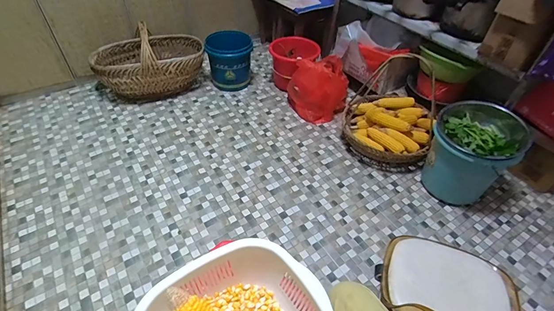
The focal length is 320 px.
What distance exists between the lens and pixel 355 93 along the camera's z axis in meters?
1.767

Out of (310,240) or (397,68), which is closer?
(310,240)

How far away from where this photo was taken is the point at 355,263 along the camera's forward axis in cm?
112.1

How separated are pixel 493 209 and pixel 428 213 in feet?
0.860

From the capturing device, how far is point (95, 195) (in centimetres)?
127.9

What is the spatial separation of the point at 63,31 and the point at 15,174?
0.731 m

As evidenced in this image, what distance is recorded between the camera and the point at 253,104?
68.77 inches

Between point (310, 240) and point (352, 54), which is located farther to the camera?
point (352, 54)

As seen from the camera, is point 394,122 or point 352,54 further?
point 352,54

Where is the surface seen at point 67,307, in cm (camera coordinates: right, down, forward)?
(-65.5, 47.5, 99.1)

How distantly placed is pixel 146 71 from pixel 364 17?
1142 mm

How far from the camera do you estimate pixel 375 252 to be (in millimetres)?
1149

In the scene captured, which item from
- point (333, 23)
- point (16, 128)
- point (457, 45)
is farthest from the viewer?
point (333, 23)

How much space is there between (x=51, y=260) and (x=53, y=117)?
2.689ft

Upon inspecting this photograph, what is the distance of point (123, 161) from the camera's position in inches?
55.25

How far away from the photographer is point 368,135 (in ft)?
4.915

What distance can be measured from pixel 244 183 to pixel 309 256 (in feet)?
1.375

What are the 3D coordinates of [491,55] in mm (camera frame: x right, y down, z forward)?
(811, -379, 1199)

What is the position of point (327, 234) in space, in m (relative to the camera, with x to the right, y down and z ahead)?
(0.192, 0.301, 1.200)

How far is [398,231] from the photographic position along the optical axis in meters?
1.213

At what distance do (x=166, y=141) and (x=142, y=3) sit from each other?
0.800 meters

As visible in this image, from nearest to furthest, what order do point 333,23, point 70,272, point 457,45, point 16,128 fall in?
1. point 70,272
2. point 457,45
3. point 16,128
4. point 333,23

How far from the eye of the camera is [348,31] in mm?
1619
